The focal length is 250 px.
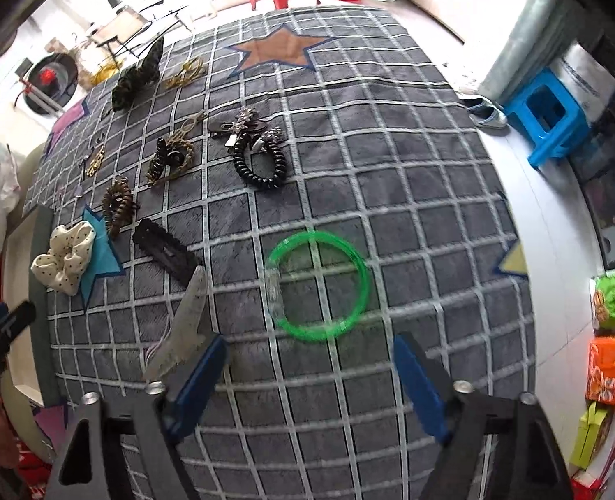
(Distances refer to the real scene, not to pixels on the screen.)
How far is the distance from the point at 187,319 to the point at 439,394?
0.553ft

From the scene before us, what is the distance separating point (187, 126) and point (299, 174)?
148 mm

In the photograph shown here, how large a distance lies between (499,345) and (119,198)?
15.78 inches

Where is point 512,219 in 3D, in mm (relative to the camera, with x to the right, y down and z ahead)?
(197, -34, 185)

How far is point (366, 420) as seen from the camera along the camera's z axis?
0.16 m

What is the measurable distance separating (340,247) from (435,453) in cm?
20.1

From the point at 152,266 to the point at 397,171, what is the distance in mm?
233

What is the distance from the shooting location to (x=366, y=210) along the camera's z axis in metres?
0.20

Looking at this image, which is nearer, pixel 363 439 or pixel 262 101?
pixel 363 439

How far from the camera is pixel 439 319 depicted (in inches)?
6.81

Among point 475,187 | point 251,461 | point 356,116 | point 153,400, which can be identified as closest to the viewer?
point 153,400

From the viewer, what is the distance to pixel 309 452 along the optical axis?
155mm

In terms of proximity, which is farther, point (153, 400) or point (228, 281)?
point (228, 281)

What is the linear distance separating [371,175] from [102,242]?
28.4 centimetres

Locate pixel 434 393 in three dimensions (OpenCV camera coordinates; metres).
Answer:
(0.044, 0.049, 0.069)

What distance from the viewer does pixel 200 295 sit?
0.596ft

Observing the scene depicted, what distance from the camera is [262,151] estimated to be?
0.695ft

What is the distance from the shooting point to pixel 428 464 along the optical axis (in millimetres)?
142

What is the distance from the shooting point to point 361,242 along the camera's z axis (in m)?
0.19

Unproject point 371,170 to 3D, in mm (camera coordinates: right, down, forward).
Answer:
(54, -69, 204)

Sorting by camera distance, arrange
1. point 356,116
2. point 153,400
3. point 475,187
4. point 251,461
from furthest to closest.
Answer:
1. point 356,116
2. point 475,187
3. point 251,461
4. point 153,400

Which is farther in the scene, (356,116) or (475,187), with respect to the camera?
(356,116)

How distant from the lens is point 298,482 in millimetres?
147
